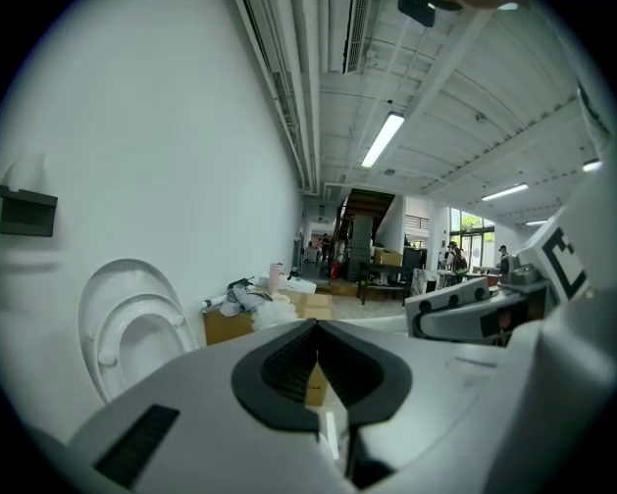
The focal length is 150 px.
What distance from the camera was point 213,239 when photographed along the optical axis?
2.905ft

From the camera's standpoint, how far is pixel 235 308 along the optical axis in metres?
0.801

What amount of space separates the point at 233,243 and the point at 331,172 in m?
3.099

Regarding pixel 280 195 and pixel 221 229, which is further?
pixel 280 195

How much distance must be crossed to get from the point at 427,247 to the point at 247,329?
4.722 meters

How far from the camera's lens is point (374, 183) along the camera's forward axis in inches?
138.04

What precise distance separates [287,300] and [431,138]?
300.4 centimetres

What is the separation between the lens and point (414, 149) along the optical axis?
77.51 inches

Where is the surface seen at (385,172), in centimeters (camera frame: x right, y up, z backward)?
(144.6, 140.6, -243.9)

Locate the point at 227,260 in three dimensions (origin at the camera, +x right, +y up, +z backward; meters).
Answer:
(-0.631, -0.104, -1.065)

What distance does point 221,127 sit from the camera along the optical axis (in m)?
0.729

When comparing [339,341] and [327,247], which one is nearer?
[339,341]

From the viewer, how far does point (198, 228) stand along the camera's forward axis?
742mm

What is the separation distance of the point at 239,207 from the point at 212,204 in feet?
1.139

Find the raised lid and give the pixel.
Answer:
[131,330]

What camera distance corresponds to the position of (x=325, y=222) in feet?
15.283

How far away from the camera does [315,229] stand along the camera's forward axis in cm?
475.7
